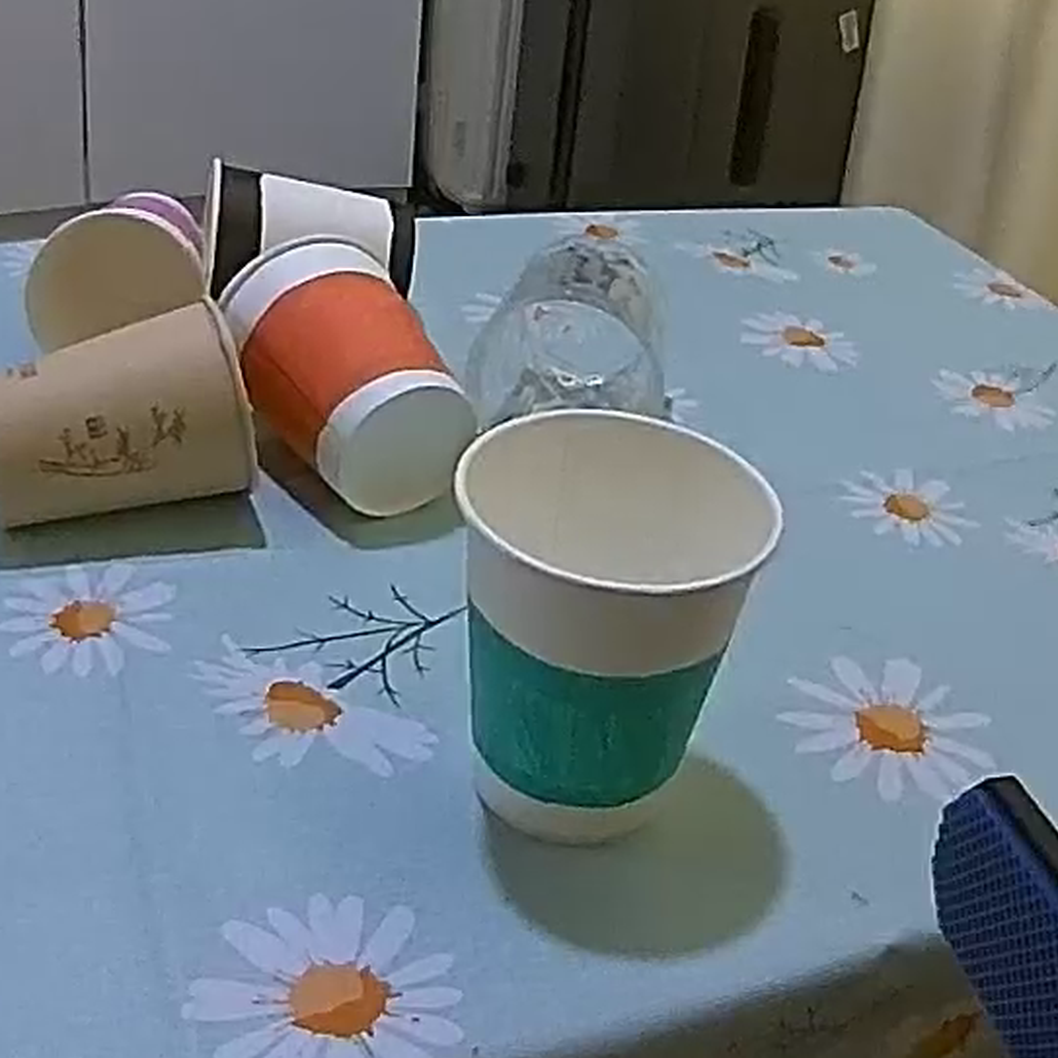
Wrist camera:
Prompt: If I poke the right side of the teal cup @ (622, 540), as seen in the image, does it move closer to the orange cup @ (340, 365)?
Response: Yes.

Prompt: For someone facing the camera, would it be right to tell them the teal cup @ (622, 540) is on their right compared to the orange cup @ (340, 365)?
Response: No.

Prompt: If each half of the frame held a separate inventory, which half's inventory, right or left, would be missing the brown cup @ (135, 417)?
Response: Right.

